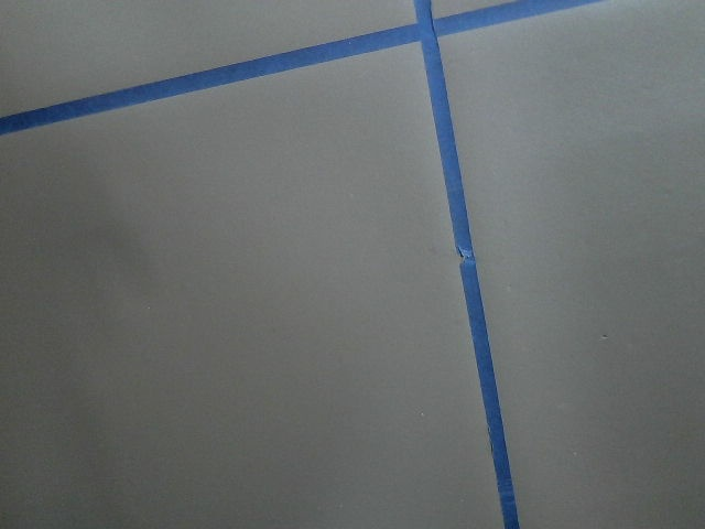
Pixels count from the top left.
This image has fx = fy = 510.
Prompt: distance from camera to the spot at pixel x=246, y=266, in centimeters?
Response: 32 centimeters

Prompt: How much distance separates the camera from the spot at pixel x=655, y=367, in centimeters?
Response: 33 centimeters

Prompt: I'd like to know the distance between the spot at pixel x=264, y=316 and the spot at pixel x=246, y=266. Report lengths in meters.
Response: 0.03 meters

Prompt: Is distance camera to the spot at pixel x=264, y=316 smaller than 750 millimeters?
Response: yes

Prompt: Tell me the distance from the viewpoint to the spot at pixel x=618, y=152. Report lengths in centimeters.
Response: 31 centimeters

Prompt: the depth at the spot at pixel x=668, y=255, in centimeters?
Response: 32 centimeters

